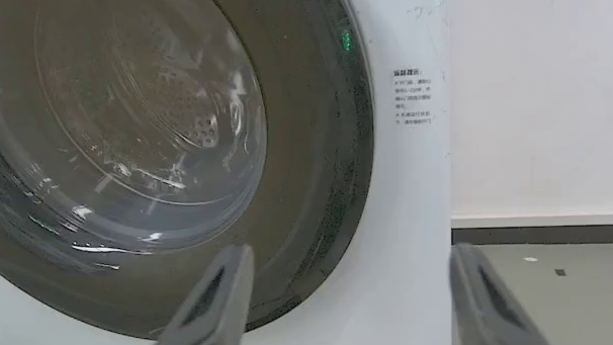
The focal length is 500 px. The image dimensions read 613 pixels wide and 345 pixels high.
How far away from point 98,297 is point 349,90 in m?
0.37

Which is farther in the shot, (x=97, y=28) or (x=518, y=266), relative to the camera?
(x=518, y=266)

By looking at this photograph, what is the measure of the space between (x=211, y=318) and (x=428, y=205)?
0.38m

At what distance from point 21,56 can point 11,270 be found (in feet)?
0.75

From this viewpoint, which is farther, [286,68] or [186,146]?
[186,146]

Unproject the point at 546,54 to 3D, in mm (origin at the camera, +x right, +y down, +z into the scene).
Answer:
(407, -201, 837)

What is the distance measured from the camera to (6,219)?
54.1cm

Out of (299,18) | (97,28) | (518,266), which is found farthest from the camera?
(518,266)

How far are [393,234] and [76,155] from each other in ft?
1.18

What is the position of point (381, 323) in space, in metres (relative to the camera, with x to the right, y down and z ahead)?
(0.081, 0.162, 0.515)

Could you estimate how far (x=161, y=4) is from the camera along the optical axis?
45.7cm

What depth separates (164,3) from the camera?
1.493 feet

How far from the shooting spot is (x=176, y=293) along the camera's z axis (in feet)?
1.69

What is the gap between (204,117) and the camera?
1.668 feet

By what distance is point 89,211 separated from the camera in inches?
22.60

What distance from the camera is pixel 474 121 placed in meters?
0.91

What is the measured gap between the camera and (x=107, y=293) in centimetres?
54.0

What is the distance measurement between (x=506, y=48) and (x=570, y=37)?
10.3cm

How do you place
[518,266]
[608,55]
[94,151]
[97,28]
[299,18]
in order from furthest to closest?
[518,266]
[608,55]
[94,151]
[97,28]
[299,18]

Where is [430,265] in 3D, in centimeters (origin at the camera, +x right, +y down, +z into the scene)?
(12.1, 9.1, 47.2)

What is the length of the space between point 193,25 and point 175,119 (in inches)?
4.11

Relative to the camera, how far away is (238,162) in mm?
509
